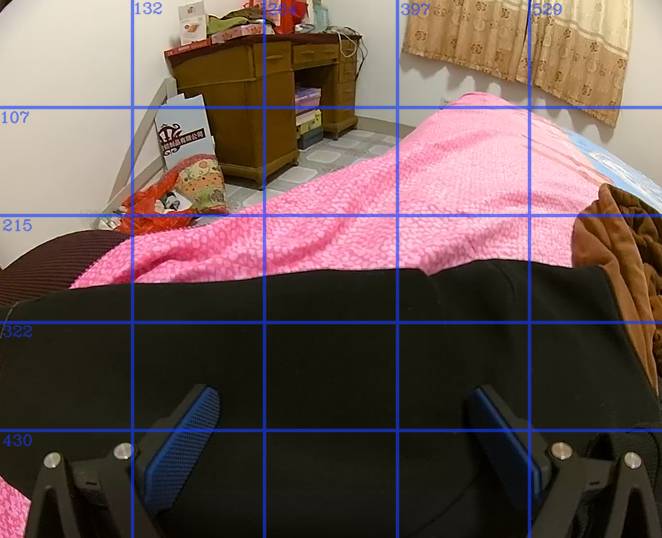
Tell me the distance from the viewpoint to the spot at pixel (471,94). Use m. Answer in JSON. {"answer_m": 0.877}
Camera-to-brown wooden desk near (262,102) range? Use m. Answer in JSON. {"answer_m": 1.184}
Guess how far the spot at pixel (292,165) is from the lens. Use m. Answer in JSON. {"answer_m": 1.611}
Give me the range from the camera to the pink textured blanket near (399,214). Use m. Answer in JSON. {"answer_m": 0.243}
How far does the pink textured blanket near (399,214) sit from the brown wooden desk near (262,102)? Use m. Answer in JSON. {"answer_m": 1.238}
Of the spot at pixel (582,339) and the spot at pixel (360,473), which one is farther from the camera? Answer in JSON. {"answer": "spot at pixel (582,339)"}
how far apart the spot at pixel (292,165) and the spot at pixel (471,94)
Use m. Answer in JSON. {"answer_m": 1.031}
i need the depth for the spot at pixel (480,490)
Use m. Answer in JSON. {"answer_m": 0.073}
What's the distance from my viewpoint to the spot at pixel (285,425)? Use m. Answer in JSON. {"answer_m": 0.101}
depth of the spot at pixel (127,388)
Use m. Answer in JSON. {"answer_m": 0.109}
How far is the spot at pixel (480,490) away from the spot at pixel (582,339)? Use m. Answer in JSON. {"answer_m": 0.107}
